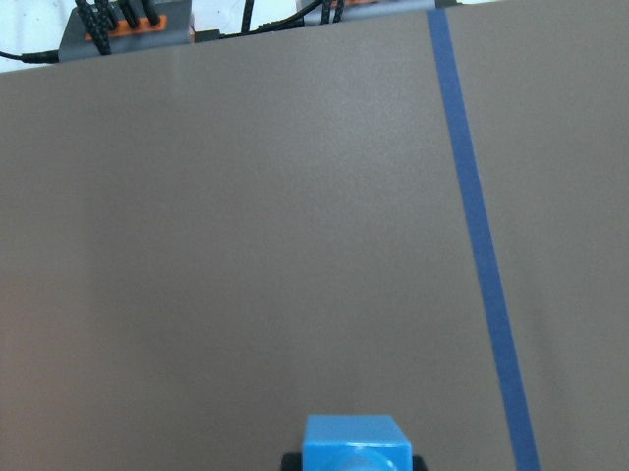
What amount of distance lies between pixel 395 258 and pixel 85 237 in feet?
0.488

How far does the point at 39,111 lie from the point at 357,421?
0.712 feet

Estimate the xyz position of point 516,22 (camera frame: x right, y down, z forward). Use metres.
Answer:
(0.104, -0.111, 0.236)

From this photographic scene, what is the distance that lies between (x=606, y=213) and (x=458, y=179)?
71 millimetres

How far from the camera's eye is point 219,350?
206 millimetres

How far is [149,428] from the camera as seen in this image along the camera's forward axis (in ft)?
0.654

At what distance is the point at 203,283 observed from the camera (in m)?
0.212

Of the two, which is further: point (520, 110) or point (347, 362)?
point (520, 110)

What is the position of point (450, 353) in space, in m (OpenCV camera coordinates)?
(0.060, 0.054, 0.203)

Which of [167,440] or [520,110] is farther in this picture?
[520,110]

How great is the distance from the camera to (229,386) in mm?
202

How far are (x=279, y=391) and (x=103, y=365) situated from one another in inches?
3.18

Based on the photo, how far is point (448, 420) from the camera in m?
0.197

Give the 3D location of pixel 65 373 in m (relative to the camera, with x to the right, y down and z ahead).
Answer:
(-0.113, 0.063, 0.205)

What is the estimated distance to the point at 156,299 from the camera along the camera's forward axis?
0.211m

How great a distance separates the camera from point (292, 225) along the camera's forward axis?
0.712 feet

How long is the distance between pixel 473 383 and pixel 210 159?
161 millimetres

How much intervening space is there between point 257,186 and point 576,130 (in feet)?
0.521

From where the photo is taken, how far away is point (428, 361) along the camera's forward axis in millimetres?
202

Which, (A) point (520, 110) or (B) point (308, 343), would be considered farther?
(A) point (520, 110)

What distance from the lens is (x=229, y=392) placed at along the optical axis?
0.202 metres
